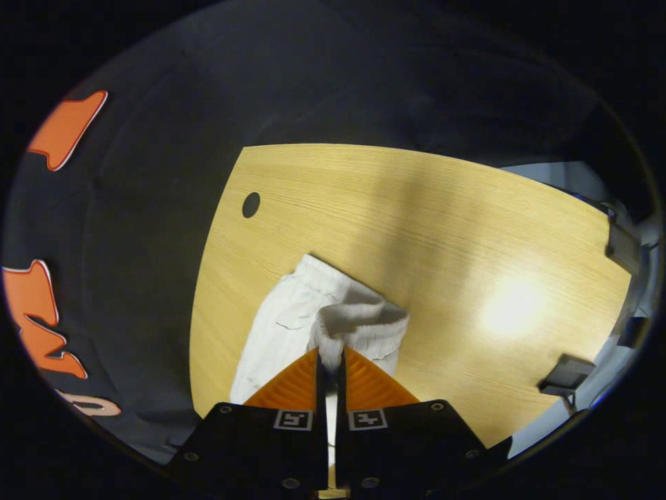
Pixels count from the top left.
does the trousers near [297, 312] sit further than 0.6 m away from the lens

No.

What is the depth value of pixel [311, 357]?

About 0.124 m.

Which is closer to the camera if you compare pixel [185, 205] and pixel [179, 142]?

Pixel [179, 142].

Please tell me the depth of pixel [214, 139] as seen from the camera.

About 0.379 m.

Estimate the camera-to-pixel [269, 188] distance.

About 0.388 m.

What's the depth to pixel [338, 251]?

About 0.292 m.

